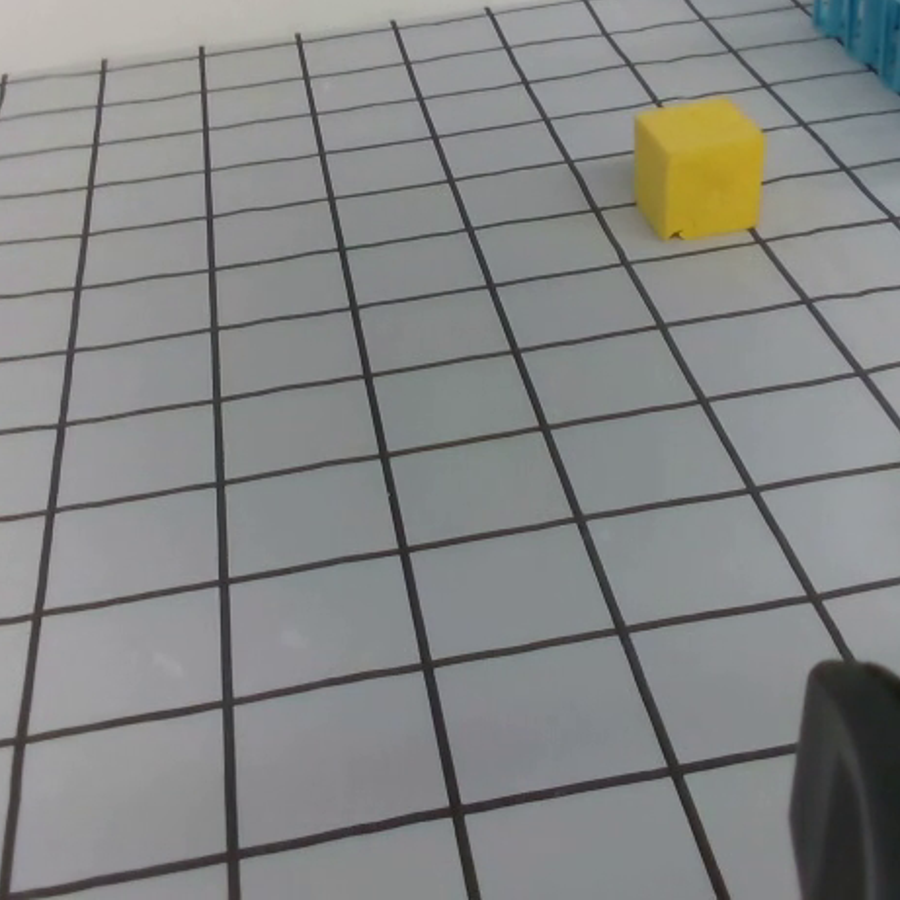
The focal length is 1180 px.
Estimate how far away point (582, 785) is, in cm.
27.6
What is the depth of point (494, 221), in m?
0.485
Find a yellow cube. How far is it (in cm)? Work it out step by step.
Location: (697, 149)
Opposite edges: (699, 102), (699, 237)
Size in the image = 237 - 102 = 135 px
Real size: about 5.1 cm
Depth = focal length * real size / size in the image = 1180 * 5.1 / 135 = 44.6 cm
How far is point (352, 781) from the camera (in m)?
0.281
